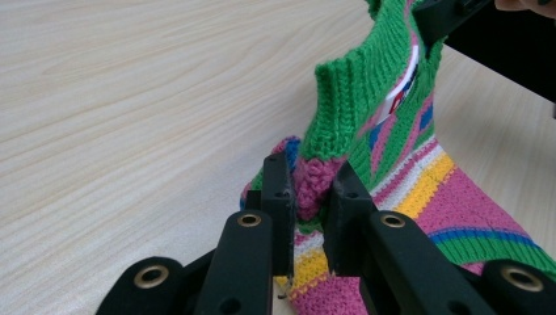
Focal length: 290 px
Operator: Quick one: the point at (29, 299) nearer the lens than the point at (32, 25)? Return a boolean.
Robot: true
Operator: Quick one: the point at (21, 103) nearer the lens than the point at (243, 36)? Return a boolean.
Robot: true
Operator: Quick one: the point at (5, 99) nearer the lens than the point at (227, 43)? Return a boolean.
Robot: true
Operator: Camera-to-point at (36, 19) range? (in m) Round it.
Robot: approx. 0.23 m
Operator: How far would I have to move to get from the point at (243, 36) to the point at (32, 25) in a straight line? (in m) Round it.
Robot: approx. 0.17 m
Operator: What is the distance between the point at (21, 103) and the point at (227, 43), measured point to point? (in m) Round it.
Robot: approx. 0.16 m
